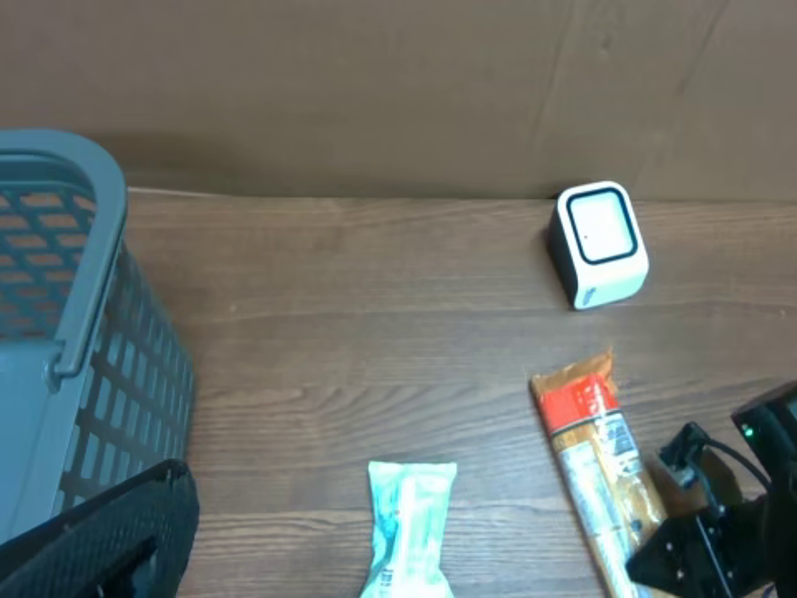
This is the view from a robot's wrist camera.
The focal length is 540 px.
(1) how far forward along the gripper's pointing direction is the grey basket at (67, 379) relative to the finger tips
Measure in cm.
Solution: It's 17.7 centimeters.
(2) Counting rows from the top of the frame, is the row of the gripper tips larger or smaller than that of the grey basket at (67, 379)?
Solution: The row number is larger for the gripper tips.
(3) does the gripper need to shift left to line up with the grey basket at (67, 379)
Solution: Yes
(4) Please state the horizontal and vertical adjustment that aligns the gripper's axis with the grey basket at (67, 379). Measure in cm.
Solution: You'd move 22.8 centimeters left and 9.8 centimeters down.
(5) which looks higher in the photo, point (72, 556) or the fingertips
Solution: In the photo, the fingertips appear higher than point (72, 556).
